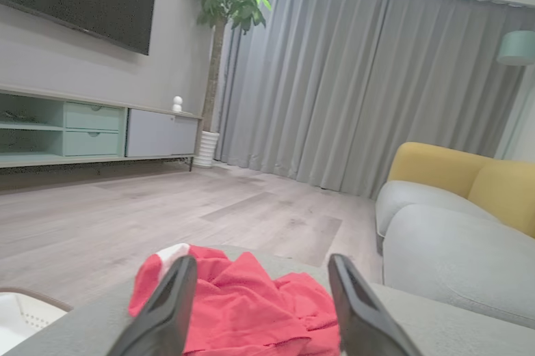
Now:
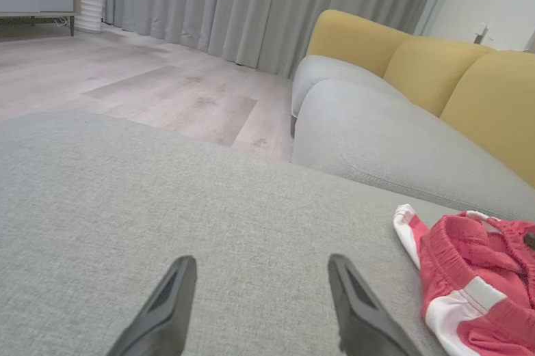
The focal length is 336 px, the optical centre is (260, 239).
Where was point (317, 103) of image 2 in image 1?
[407, 227]
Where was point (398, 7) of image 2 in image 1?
[476, 134]
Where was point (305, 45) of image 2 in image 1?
[386, 170]
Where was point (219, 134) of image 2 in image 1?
[311, 252]
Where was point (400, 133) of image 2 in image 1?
[497, 259]
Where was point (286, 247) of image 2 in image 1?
out of view
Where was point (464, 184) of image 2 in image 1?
out of view
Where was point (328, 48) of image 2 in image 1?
[410, 174]
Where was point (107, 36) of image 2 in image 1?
[216, 170]
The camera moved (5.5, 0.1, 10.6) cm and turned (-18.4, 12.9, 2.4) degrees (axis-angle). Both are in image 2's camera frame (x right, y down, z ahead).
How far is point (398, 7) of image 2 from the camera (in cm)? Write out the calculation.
Same point in image 1: (476, 134)
Lens distortion: too large to triangulate
Depth ≈ 300.2 cm
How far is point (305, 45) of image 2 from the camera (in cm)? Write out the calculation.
Same point in image 1: (386, 170)
Lens distortion: small
Corrected for the turn = (386, 170) rotated by (18.4, -12.9, -2.4) degrees = (309, 49)
Parallax in x = 309 − 305 = 4 px, too small to triangulate
Depth ≈ 323.0 cm
